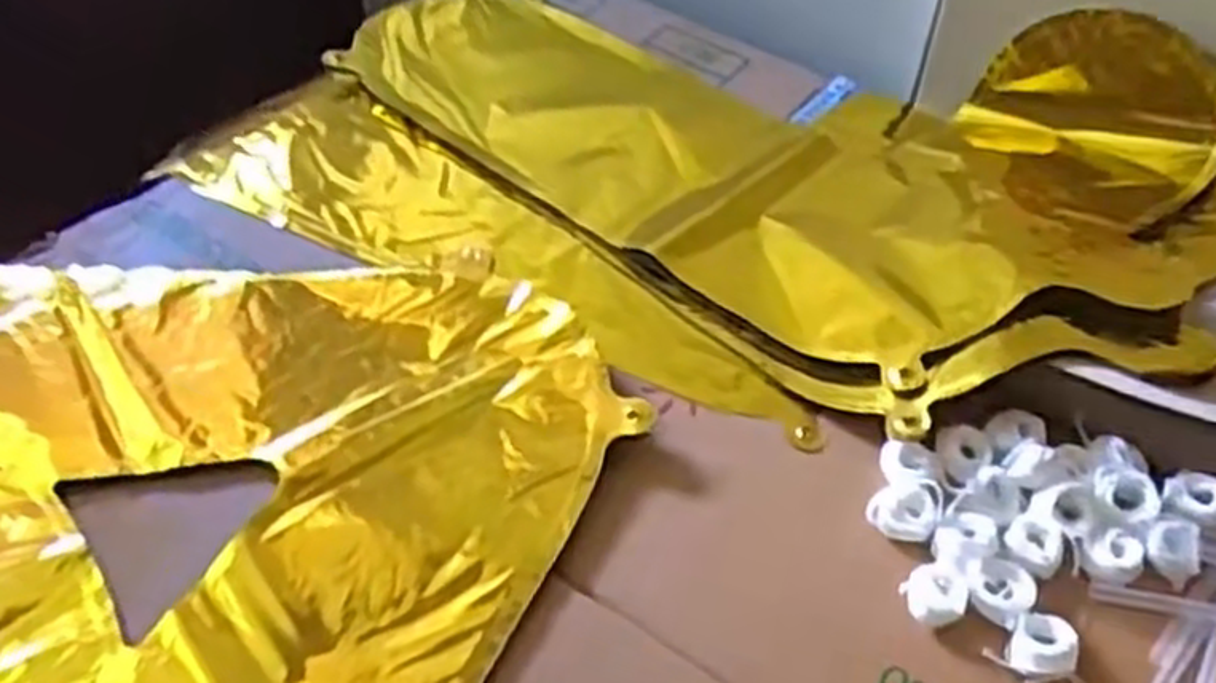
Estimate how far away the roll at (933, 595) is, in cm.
38.2
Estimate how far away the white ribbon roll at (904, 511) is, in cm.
40.4
